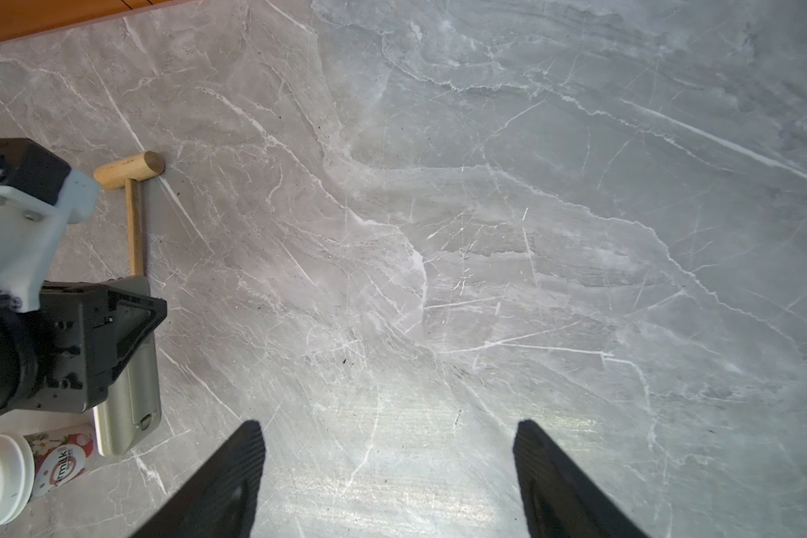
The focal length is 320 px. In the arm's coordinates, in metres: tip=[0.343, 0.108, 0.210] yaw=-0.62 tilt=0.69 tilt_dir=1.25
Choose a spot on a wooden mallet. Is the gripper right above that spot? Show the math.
Wooden mallet: pixel (133, 217)
Spot straight below the gripper: (443, 358)
Error right in the picture ≈ -0.352 m
Error up in the picture ≈ 0.144 m
Picture right, in the arm's axes = (cos(yaw), sin(yaw)) = (cos(-0.62), sin(-0.62)) = (0.814, -0.581)
Picture up, in the arm's axes = (-sin(yaw), cos(yaw)) = (0.581, 0.814)
Move = error right × picture right + error up × picture up = -0.352 × (0.814, -0.581) + 0.144 × (0.581, 0.814) = (-0.203, 0.322) m
New position = tip + move = (0.343, 0.108) + (-0.203, 0.322) = (0.140, 0.430) m
Distance to move = √((-0.203)² + 0.322²) = 0.381 m
Lined up (within 0.02 m)? 0.381 ≥ 0.02, so no
